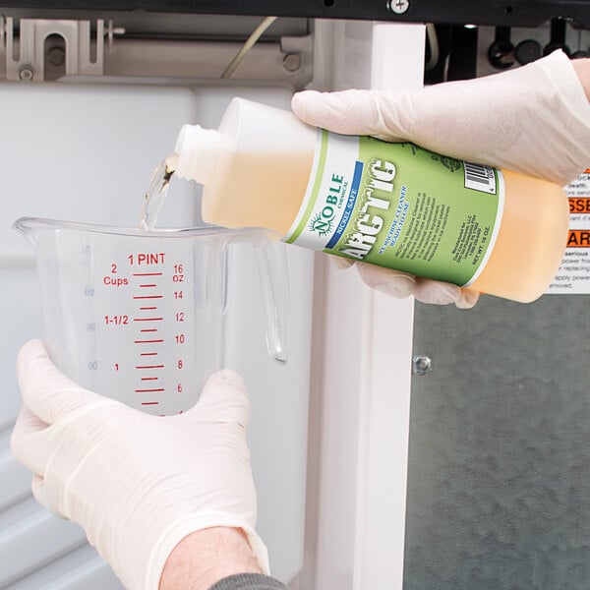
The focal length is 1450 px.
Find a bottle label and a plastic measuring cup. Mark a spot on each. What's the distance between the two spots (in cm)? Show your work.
Bottle label: at (399, 208), depth ≈ 64.9 cm
Plastic measuring cup: at (146, 306), depth ≈ 65.6 cm
Difference across the image ≈ 12.3 cm
Depth difference = 65.6 - 64.9 = 0.7 cm
Total distance = √(difference across the image² + depth difference²) = √(12.3² + 0.7²) = 12.3 cm
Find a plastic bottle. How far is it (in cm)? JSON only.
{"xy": [379, 202], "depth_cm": 64.5}
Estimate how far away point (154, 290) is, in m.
0.66
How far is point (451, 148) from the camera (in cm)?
66.6
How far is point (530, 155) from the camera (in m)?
0.68
